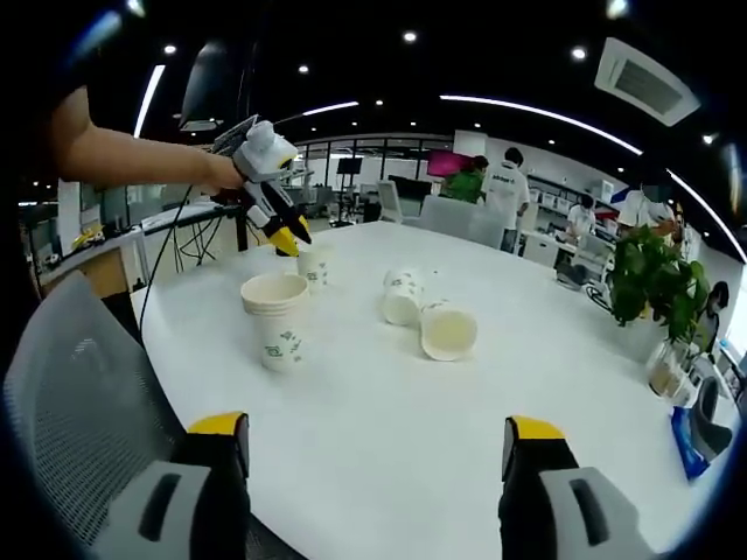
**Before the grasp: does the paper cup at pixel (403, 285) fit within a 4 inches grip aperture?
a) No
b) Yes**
b

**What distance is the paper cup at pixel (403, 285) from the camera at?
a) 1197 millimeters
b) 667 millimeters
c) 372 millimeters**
c

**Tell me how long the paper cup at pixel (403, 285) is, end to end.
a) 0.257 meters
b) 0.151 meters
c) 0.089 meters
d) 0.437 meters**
c

